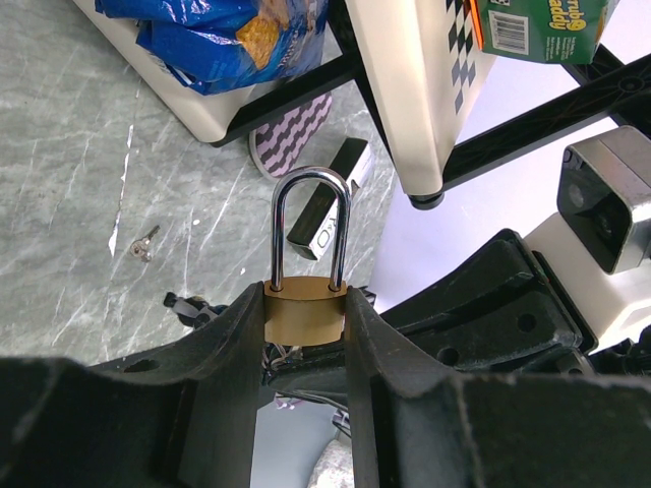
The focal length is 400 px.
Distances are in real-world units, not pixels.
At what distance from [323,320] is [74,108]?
0.829 feet

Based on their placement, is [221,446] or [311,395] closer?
[221,446]

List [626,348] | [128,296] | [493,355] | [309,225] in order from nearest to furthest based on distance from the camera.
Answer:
1. [493,355]
2. [626,348]
3. [128,296]
4. [309,225]

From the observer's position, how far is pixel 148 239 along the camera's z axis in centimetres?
35.9

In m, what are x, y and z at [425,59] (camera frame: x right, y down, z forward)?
(0.049, -0.091, 0.191)

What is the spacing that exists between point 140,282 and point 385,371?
1.137 feet

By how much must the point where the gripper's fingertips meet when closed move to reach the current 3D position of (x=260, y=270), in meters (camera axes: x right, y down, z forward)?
(-0.077, 0.014, 0.371)

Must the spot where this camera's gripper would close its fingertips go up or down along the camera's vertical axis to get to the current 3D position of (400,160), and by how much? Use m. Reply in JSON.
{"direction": "up", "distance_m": 0.069}

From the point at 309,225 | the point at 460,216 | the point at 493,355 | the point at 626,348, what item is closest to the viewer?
the point at 493,355

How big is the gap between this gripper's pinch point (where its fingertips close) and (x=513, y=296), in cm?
8.9

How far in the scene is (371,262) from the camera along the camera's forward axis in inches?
33.50

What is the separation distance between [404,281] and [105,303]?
65.2 cm

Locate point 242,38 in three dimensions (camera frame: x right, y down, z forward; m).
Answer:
(-0.048, -0.123, 0.234)

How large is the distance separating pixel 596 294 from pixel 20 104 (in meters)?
0.333

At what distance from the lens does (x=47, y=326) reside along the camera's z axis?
0.306 meters

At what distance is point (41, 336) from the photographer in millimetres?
305

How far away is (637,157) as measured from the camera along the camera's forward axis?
5.49 inches

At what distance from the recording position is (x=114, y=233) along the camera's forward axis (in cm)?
33.1

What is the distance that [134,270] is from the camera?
1.174 feet

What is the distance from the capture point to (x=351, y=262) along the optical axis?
76.0cm

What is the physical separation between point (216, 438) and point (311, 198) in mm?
505

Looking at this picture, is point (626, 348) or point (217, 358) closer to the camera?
point (217, 358)

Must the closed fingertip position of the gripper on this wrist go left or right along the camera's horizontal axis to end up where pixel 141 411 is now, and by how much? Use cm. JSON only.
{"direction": "left", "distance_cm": 1.6}

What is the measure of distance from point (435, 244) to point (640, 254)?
0.705 m

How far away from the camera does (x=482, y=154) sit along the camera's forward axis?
0.267 m

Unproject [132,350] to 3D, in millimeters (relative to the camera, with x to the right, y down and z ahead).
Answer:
(-186, 101, 384)

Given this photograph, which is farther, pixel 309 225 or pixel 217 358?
pixel 309 225
